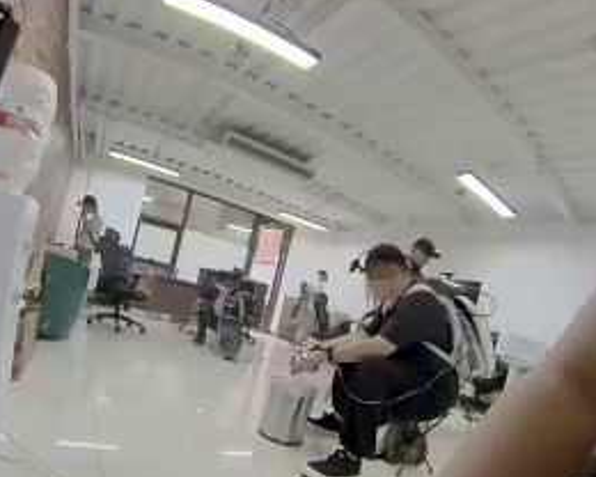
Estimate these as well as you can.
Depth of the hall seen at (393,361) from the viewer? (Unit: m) 1.7 m.
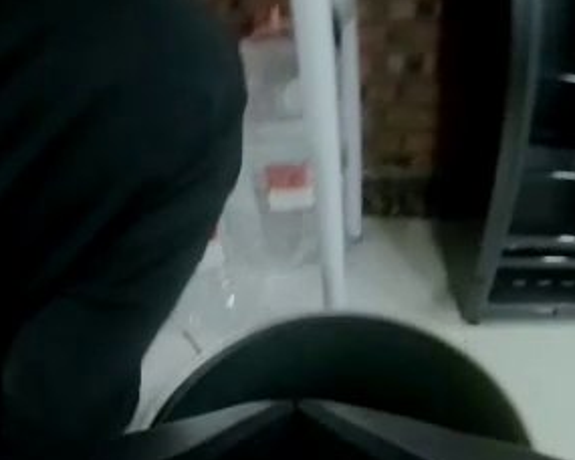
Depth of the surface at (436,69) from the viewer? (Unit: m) 0.7 m.
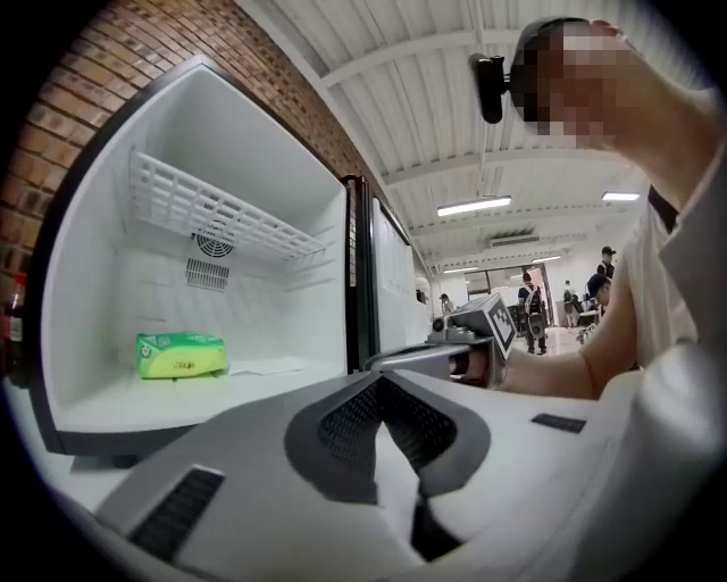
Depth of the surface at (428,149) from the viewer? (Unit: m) 1.7 m.
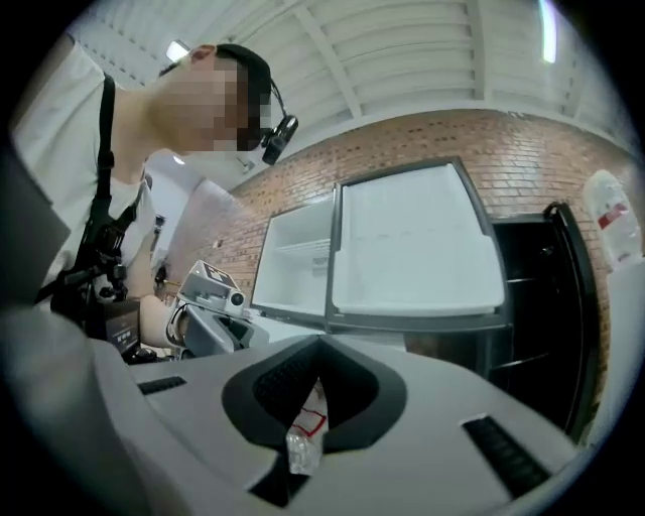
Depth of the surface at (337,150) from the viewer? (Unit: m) 1.0 m.
